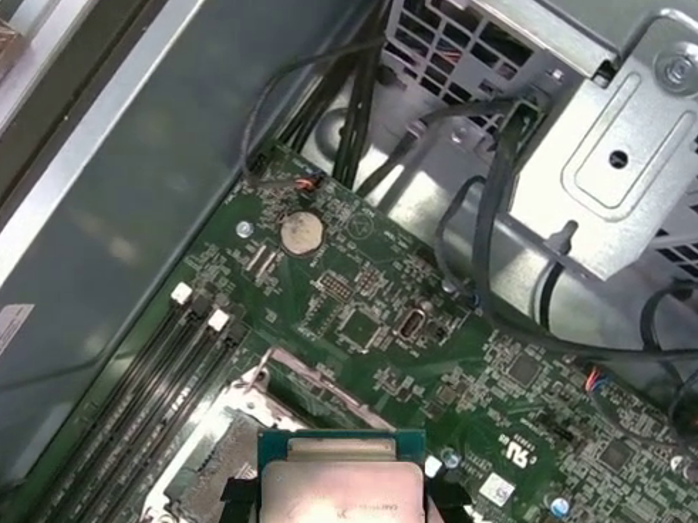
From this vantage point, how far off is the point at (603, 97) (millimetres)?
~194 millimetres
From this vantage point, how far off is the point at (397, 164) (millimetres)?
~288 millimetres
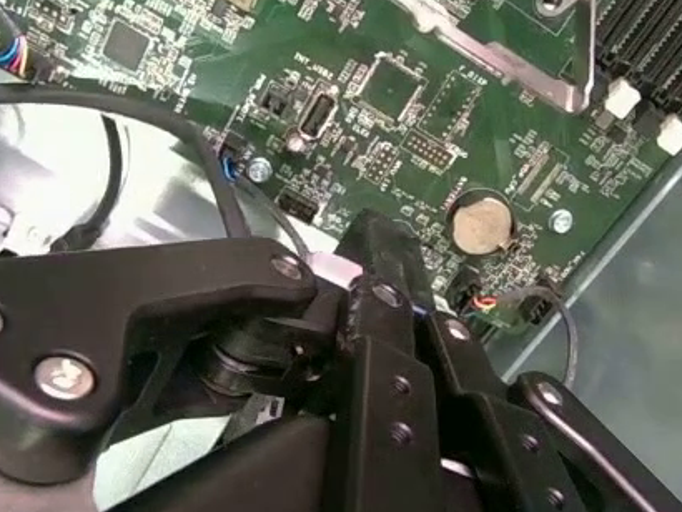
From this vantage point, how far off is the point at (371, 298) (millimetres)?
~123 millimetres
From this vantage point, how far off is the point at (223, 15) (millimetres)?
~195 millimetres
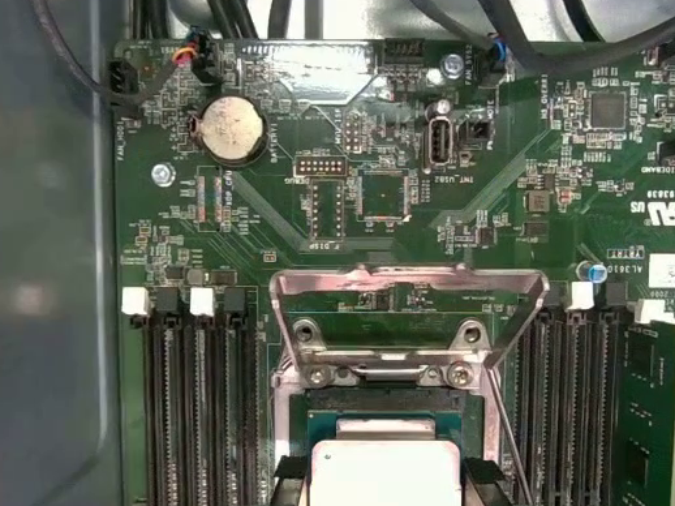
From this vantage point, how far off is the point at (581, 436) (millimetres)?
~169 millimetres
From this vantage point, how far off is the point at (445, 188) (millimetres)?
~173 millimetres
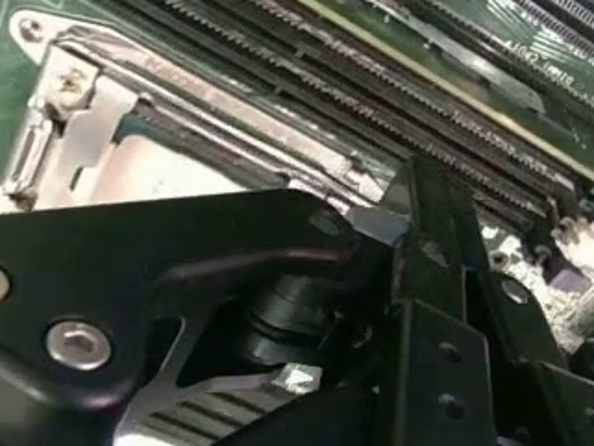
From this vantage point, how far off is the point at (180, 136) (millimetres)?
~179 millimetres
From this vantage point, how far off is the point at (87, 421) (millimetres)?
~70 millimetres
